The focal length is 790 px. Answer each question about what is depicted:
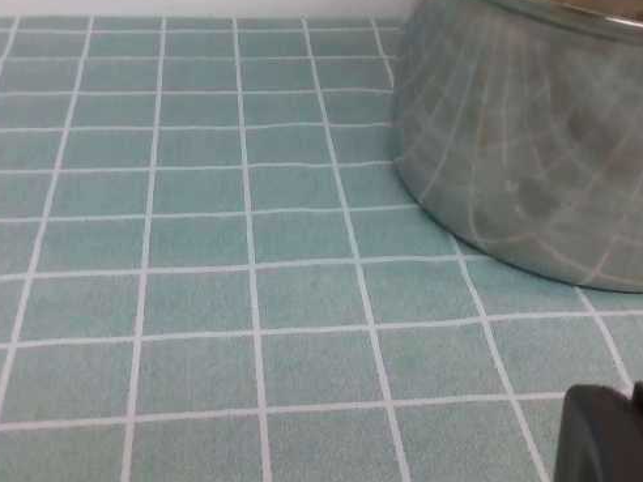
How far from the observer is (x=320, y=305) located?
338 mm

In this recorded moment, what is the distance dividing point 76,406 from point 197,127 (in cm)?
20.0

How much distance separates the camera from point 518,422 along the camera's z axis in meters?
0.297

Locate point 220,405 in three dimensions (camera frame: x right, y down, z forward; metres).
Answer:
(-0.038, 0.061, 0.293)

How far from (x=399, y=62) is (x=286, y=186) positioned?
0.084 meters

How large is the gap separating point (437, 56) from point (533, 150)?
2.30 inches

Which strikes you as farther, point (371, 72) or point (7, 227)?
point (371, 72)

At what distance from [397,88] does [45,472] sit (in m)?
0.241

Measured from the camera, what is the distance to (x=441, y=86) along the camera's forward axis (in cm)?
34.2

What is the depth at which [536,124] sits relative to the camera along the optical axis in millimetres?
315

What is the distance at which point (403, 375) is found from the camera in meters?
0.310

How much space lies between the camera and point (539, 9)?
285 mm

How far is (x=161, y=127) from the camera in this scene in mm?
441

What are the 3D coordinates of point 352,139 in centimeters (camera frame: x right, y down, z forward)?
(1.7, -5.7, 44.4)

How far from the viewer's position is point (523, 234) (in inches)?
13.74

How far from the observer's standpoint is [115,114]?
17.66 inches

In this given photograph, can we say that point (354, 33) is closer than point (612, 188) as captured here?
No

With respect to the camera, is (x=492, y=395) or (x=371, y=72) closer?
(x=492, y=395)

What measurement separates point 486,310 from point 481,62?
105 millimetres

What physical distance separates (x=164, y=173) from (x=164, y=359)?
12.9 cm

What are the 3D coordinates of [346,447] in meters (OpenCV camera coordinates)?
(0.009, 0.074, 0.282)
